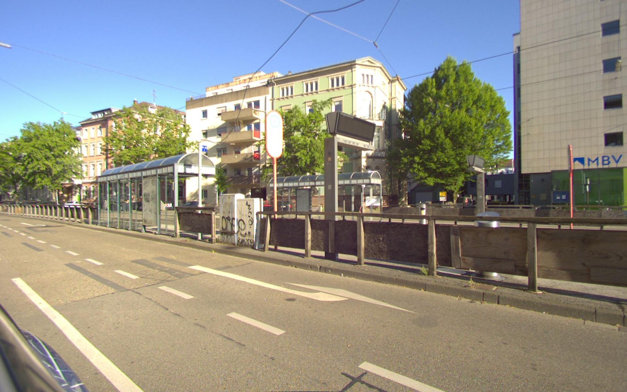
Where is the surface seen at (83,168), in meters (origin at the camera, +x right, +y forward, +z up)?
(-41.96, 60.72, 4.74)

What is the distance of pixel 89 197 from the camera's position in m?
59.4

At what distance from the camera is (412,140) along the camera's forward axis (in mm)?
31056

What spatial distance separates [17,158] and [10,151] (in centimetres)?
172

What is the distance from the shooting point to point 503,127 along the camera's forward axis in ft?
101

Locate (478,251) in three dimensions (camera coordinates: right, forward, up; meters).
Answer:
(2.65, 5.08, -0.85)

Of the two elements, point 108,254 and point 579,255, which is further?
point 108,254

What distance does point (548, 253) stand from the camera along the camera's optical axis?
4522 mm

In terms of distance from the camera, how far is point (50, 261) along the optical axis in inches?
319

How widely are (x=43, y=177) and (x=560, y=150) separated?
239ft

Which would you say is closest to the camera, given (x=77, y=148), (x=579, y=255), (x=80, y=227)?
(x=579, y=255)

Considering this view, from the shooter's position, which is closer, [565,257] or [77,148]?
[565,257]

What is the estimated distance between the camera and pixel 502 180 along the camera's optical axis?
209 feet

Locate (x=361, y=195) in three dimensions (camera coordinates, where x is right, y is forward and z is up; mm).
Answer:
(3316, 20344, -62)

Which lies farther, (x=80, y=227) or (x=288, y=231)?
(x=80, y=227)

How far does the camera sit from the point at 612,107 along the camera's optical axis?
96.3 ft

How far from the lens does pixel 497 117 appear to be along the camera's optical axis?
3135 cm

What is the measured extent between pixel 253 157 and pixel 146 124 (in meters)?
18.1

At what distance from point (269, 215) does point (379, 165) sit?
1105 inches

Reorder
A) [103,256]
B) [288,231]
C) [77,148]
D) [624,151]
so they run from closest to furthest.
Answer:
[288,231]
[103,256]
[624,151]
[77,148]

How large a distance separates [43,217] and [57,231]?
12.6 metres

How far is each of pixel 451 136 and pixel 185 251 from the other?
25773mm

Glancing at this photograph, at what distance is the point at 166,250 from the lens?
9493 mm
